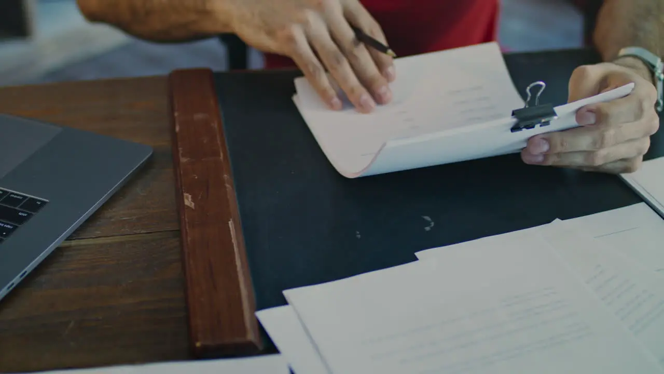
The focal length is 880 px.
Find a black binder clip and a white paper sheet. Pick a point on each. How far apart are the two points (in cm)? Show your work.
Black binder clip: pixel (534, 112), depth ~ 67.6 cm
White paper sheet: pixel (467, 319), depth ~ 59.1 cm
Offset across the image ~ 15.9 cm
Depth offset = 67.6 - 59.1 = 8.5 cm
Straight-line distance = sqrt(offset across the image**2 + depth offset**2) = sqrt(15.9**2 + 8.5**2) = 18.0 cm
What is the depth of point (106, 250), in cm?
63.2
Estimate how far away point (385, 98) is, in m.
0.775
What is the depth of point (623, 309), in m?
0.610
